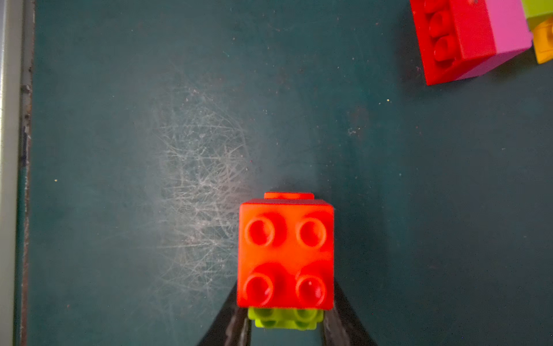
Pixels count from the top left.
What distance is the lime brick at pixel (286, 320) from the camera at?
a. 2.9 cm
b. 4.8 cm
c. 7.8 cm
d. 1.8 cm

c

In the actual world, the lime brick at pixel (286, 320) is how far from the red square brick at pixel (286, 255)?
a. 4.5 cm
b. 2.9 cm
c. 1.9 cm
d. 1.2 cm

b

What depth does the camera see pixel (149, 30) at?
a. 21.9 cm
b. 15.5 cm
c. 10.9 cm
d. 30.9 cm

b

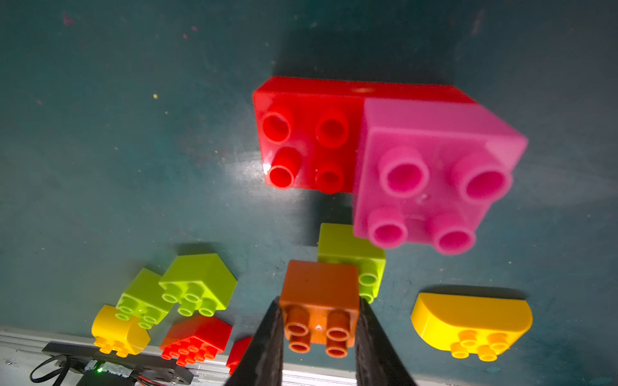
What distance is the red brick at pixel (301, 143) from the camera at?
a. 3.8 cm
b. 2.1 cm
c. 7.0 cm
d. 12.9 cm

c

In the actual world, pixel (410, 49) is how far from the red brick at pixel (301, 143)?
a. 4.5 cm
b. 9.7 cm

a

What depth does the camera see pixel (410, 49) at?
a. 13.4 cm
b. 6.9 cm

b

